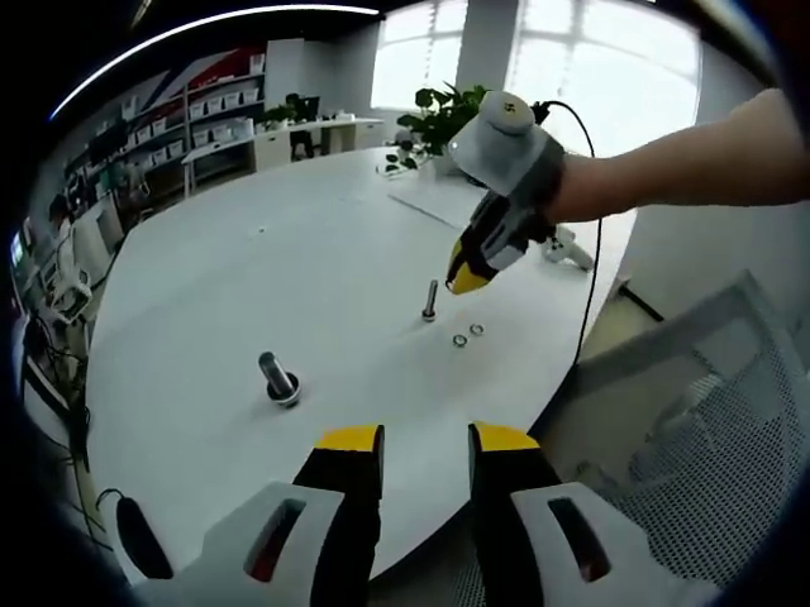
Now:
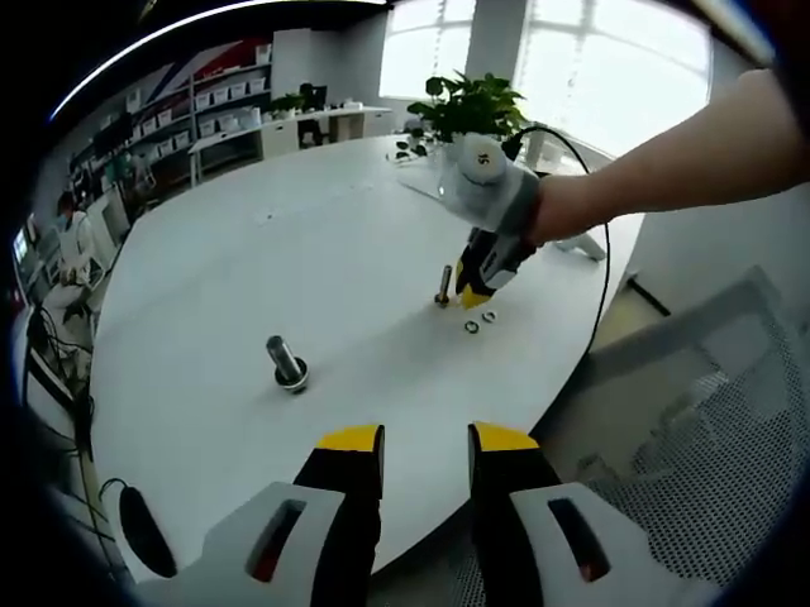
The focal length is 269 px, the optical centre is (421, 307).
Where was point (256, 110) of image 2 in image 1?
[249, 121]
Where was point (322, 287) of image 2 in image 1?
[312, 302]
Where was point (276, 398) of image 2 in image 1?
[268, 413]
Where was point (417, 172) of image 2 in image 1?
[406, 185]
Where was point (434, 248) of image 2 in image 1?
[421, 262]
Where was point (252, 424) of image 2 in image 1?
[245, 437]
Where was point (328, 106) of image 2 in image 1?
[320, 118]
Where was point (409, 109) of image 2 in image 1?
[399, 121]
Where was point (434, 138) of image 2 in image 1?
[424, 150]
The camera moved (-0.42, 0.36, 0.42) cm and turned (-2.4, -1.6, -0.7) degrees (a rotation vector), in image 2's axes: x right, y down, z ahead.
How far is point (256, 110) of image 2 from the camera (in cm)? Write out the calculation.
In image 1: (249, 121)
Lens distortion: too large to triangulate
Depth by eye ≈ 200.8 cm
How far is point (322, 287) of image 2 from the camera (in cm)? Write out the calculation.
In image 1: (312, 302)
Lens distortion: small
Corrected for the turn = (312, 302) rotated by (2.4, 1.6, 0.7) degrees = (321, 290)
Shift in y = 290 − 287 = 3 px, too small to triangulate
Depth by eye ≈ 35.3 cm
